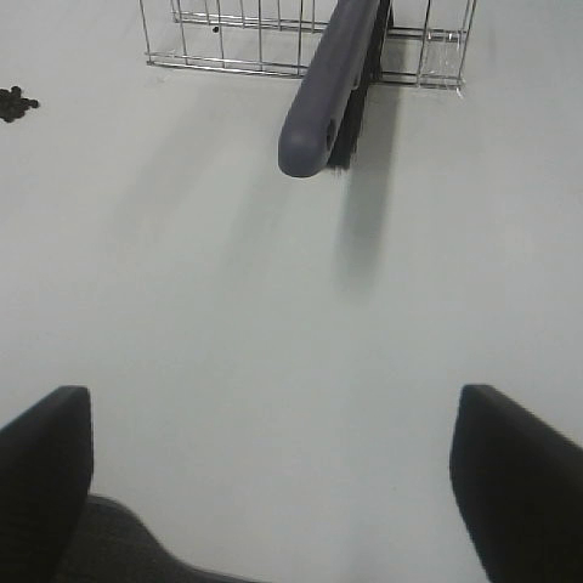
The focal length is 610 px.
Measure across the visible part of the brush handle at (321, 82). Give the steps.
Real size ≈ 3.0 cm
Endpoints: (304, 76), (350, 94)
Size in the image = √((350 - 304)² + (94 - 76)²) = 49 px
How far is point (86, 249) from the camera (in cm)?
44.1
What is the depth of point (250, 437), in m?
0.35
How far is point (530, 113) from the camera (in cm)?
52.3
